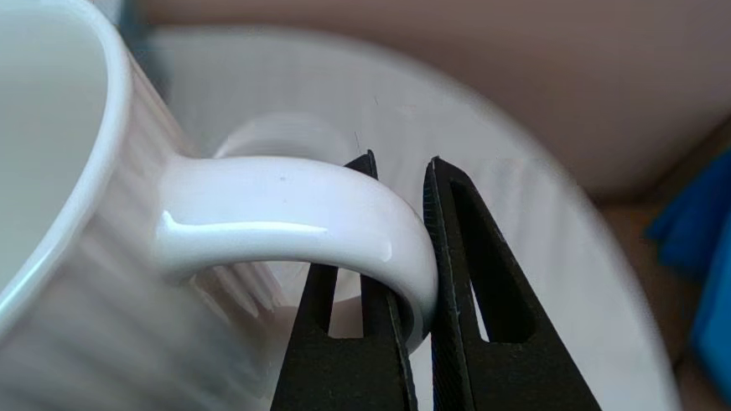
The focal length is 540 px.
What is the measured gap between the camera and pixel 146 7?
41.3 cm

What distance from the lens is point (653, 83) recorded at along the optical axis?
50.3cm

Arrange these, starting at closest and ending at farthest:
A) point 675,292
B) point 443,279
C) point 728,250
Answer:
point 443,279
point 728,250
point 675,292

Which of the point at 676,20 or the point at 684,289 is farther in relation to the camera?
the point at 684,289

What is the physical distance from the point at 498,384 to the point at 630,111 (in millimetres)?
549

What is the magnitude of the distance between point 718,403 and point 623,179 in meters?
0.270

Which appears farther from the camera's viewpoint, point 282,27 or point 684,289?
point 684,289

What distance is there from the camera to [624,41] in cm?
45.2

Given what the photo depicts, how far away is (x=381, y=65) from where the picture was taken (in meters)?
0.430

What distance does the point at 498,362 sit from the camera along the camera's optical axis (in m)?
0.077

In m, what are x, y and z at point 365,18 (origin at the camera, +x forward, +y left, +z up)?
(0.424, 0.000, 0.149)

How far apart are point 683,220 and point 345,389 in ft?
2.078

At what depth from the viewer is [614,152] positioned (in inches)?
24.39

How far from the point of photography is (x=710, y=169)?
0.550m

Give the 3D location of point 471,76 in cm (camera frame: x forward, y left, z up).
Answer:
(49.3, -9.7, 11.8)

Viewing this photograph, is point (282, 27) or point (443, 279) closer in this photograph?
point (443, 279)

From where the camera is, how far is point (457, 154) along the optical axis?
386 mm

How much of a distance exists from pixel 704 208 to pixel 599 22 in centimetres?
26.3

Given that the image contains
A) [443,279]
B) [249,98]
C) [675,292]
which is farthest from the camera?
[675,292]

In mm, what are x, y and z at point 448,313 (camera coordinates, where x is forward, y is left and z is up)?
(86, -13, -17)

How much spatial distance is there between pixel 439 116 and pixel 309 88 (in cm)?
10.2

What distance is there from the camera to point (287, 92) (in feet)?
1.343

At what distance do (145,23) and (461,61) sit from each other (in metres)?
0.266
